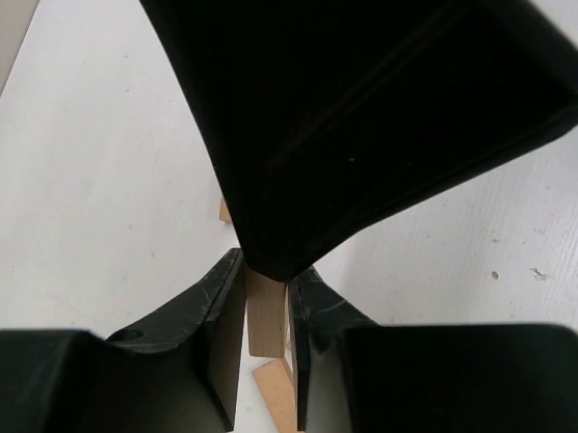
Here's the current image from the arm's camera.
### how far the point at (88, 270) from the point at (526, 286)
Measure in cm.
35.2 centimetres

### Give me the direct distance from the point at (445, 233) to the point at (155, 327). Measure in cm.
26.2 centimetres

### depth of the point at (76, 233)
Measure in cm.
36.7 centimetres

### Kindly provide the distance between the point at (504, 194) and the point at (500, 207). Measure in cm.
1.0 centimetres

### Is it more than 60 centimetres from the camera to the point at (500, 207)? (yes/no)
no

